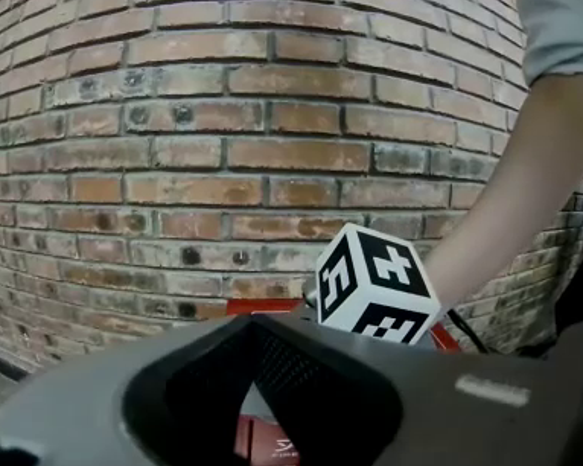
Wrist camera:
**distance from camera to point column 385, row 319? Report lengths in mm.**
144 mm

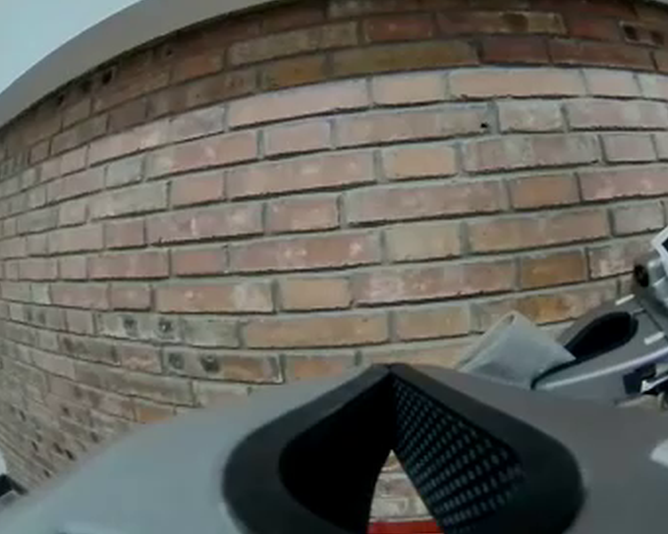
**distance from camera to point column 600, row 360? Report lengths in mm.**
155 mm

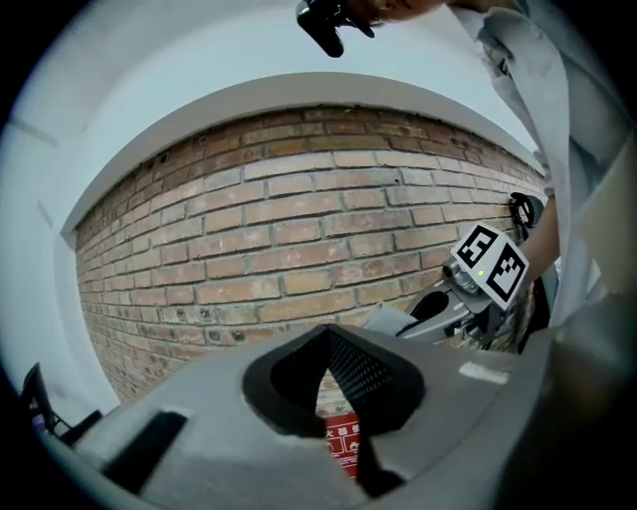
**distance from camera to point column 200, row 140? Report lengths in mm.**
335 mm

